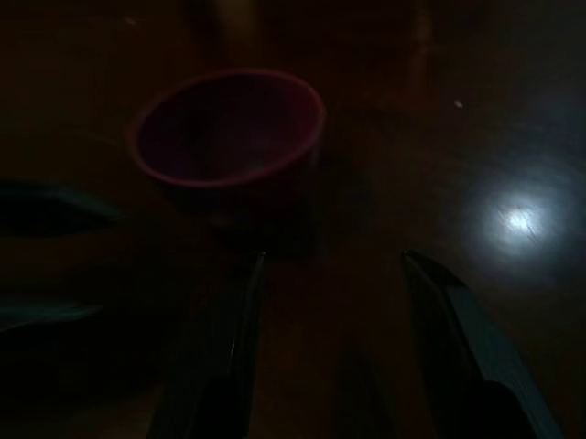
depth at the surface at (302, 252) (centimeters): 19.2
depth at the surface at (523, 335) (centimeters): 15.1
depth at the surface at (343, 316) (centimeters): 16.5
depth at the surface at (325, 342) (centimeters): 15.8
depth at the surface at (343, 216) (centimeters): 20.5
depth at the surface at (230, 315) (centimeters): 7.7
